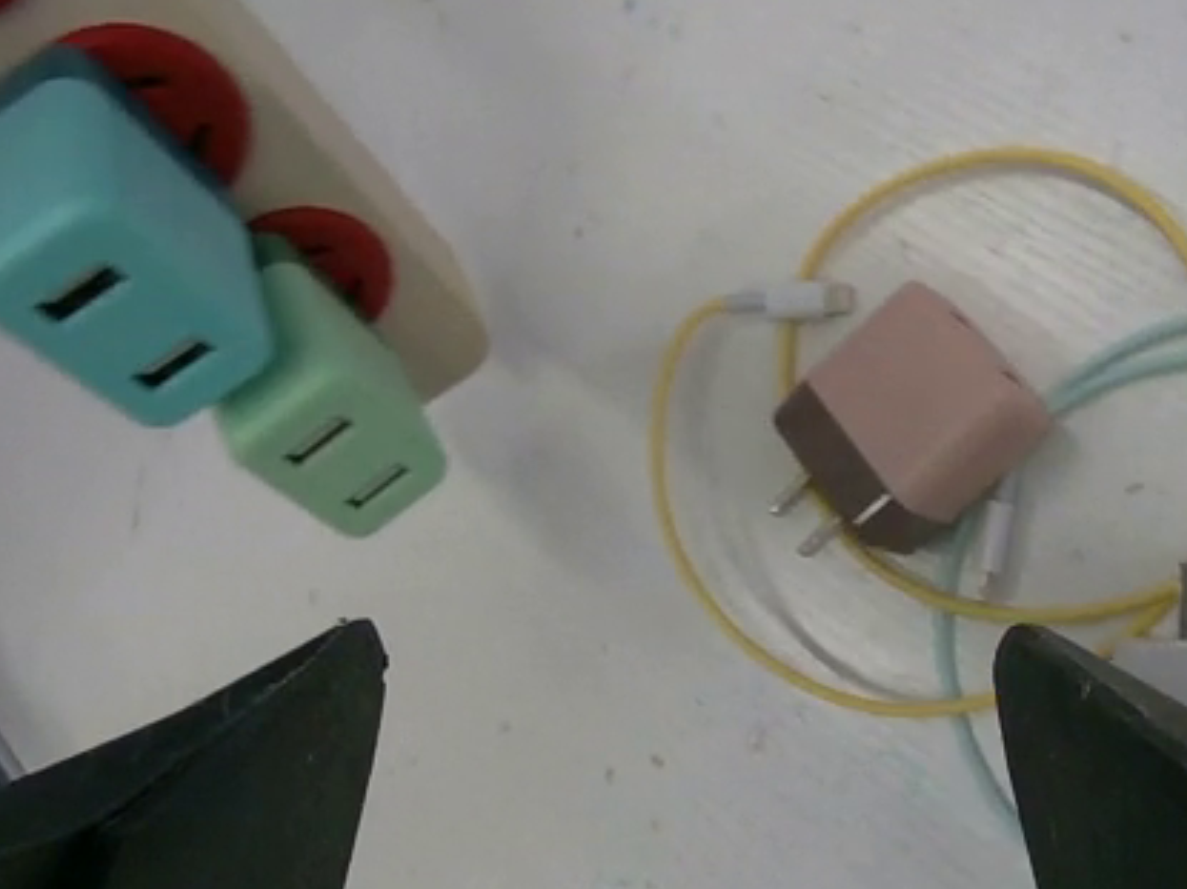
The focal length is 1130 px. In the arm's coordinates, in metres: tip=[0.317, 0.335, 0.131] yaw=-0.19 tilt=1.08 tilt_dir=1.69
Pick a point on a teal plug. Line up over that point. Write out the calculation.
Teal plug: at (107, 250)
Spot straight below the gripper: (958, 652)
Offset right in the image ≈ -0.065 m
Offset up in the image ≈ 0.055 m
Image right, in the arm's axes = (cos(yaw), sin(yaw)) = (cos(-0.19), sin(-0.19)) = (0.982, -0.189)
Image up, in the arm's axes = (-sin(yaw), cos(yaw)) = (0.189, 0.982)
Move = offset right × image right + offset up × image up = -0.065 × (0.982, -0.189) + 0.055 × (0.189, 0.982) = (-0.053, 0.066) m
Goal = tip + move = (0.317, 0.335) + (-0.053, 0.066) = (0.264, 0.401) m
Distance to move = √((-0.053)² + 0.066²) = 0.085 m
Lined up before moving (within 0.02 m)? 0.085 ≥ 0.02, so no
